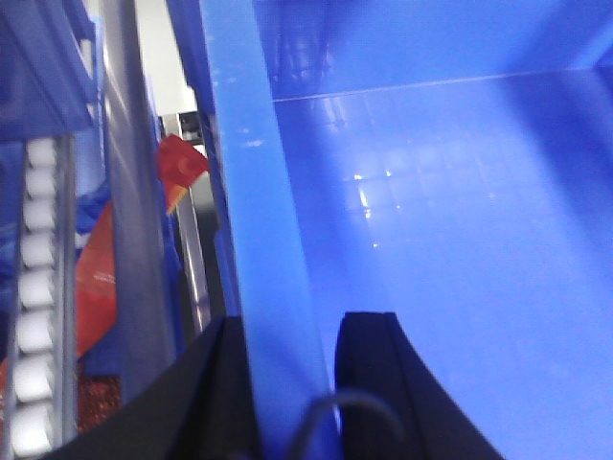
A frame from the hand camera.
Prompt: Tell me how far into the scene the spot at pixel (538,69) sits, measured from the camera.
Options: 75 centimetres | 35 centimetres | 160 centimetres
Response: 35 centimetres

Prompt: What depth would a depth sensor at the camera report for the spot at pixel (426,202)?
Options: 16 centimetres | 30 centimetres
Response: 30 centimetres

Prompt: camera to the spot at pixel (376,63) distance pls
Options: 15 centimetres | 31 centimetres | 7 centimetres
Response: 31 centimetres

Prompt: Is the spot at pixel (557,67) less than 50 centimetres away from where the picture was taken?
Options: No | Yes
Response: Yes

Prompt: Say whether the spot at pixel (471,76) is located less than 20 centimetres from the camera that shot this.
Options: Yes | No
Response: No

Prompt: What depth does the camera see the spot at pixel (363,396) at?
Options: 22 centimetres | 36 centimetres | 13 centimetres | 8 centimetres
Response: 8 centimetres

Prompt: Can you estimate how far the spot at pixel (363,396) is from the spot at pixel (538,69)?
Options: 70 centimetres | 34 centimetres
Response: 34 centimetres

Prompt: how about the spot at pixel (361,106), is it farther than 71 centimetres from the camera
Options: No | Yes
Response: No

